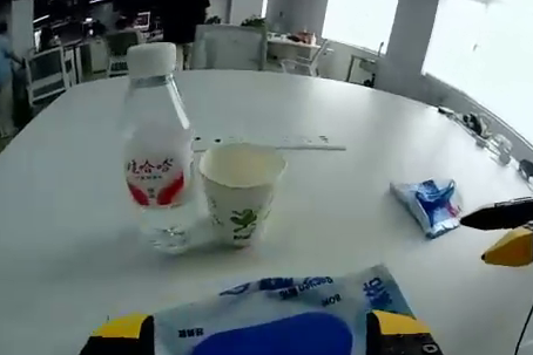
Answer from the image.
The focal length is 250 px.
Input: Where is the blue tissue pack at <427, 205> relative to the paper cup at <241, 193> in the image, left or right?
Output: right
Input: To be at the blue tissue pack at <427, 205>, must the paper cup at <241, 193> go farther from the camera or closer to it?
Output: farther
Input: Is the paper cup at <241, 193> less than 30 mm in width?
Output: no
